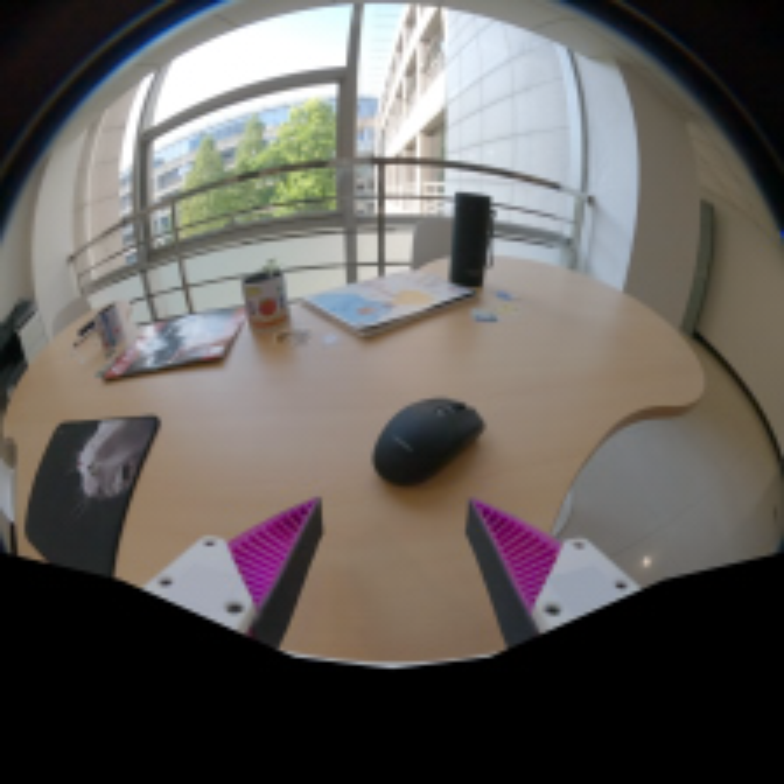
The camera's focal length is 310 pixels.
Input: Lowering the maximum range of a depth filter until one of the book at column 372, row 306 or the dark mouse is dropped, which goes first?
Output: the book
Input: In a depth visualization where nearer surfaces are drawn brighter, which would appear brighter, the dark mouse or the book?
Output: the dark mouse
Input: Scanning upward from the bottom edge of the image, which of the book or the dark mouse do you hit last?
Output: the book
